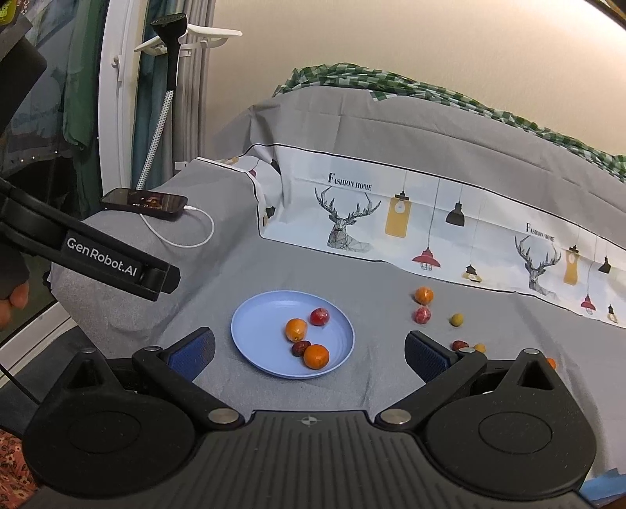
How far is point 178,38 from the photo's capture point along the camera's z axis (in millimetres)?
620

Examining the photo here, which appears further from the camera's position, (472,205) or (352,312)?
(472,205)

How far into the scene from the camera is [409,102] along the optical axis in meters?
0.737

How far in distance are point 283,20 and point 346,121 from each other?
540 millimetres

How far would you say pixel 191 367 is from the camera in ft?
0.335

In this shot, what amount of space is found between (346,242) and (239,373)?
0.482 meters

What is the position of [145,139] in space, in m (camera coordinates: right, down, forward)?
(-0.617, -0.461, 0.899)

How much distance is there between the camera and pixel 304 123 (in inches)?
31.71

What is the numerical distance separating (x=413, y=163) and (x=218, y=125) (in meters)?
0.807

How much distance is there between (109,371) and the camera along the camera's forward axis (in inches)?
2.63

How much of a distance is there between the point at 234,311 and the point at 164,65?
34.39 inches

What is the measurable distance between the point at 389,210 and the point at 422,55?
1.883 feet

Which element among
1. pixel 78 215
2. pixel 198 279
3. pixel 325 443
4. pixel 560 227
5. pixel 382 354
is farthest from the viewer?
pixel 78 215

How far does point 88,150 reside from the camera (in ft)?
3.687

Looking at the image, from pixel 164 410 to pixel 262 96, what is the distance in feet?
3.779

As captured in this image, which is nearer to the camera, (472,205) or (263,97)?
(472,205)

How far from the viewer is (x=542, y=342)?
0.488 m

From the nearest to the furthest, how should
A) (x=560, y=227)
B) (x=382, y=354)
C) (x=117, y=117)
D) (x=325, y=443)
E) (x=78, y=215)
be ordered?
(x=325, y=443) < (x=382, y=354) < (x=560, y=227) < (x=117, y=117) < (x=78, y=215)

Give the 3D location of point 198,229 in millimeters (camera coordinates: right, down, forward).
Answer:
(-203, -61, 502)

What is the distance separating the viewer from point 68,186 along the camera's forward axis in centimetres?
122.9

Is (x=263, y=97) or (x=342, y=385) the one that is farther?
(x=263, y=97)

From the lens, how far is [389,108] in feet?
2.455

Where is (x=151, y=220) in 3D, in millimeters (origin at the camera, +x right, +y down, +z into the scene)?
(-269, -72, 440)
